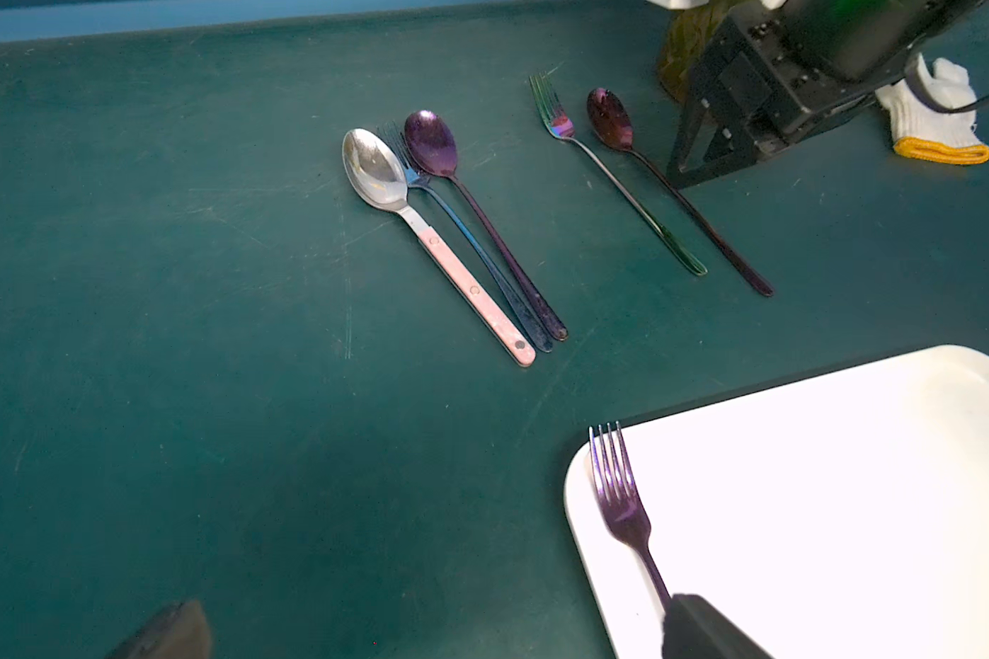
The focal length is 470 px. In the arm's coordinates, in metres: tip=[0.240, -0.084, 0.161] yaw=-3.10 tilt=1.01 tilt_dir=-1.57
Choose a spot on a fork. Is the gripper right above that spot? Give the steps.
Fork: pixel (555, 118)
Where the gripper would land: (418, 617)
Error right in the picture ~ 0.109 m
Error up in the picture ~ 0.341 m
Picture right, in the arm's axes = (cos(yaw), sin(yaw)) = (cos(-3.10), sin(-3.10)) = (-0.999, -0.042)
Picture up, in the arm's axes = (-sin(yaw), cos(yaw)) = (0.042, -0.999)
Move = error right * picture right + error up * picture up = 0.109 * (-0.999, -0.042) + 0.341 * (0.042, -0.999) = (-0.095, -0.345) m
New position = tip + move = (0.240, -0.084) + (-0.095, -0.345) = (0.145, -0.429) m
Length of the move = sqrt((-0.095)**2 + (-0.345)**2) = 0.358 m
Lined up (within 0.02 m)? 0.358 >= 0.02, so no
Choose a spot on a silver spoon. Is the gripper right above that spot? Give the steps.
Silver spoon: pixel (376, 174)
Where the gripper would land: (418, 617)
Error right in the picture ~ -0.034 m
Error up in the picture ~ 0.254 m
Picture right, in the arm's axes = (cos(yaw), sin(yaw)) = (cos(-3.10), sin(-3.10)) = (-0.999, -0.042)
Picture up, in the arm's axes = (-sin(yaw), cos(yaw)) = (0.042, -0.999)
Move = error right * picture right + error up * picture up = -0.034 * (-0.999, -0.042) + 0.254 * (0.042, -0.999) = (0.045, -0.252) m
New position = tip + move = (0.240, -0.084) + (0.045, -0.252) = (0.285, -0.336) m
Length of the move = sqrt(0.045**2 + (-0.252)**2) = 0.256 m
Lined up (within 0.02 m)? 0.256 >= 0.02, so no
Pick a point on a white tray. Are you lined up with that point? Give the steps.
White tray: pixel (881, 507)
Where the gripper would land: (418, 617)
Error right in the picture ~ 0.254 m
Error up in the picture ~ 0.048 m
Picture right, in the arm's axes = (cos(yaw), sin(yaw)) = (cos(-3.10), sin(-3.10)) = (-0.999, -0.042)
Picture up, in the arm's axes = (-sin(yaw), cos(yaw)) = (0.042, -0.999)
Move = error right * picture right + error up * picture up = 0.254 * (-0.999, -0.042) + 0.048 * (0.042, -0.999) = (-0.252, -0.059) m
New position = tip + move = (0.240, -0.084) + (-0.252, -0.059) = (-0.012, -0.143) m
Length of the move = sqrt((-0.252)**2 + (-0.059)**2) = 0.259 m
Lined up (within 0.02 m)? 0.259 >= 0.02, so no
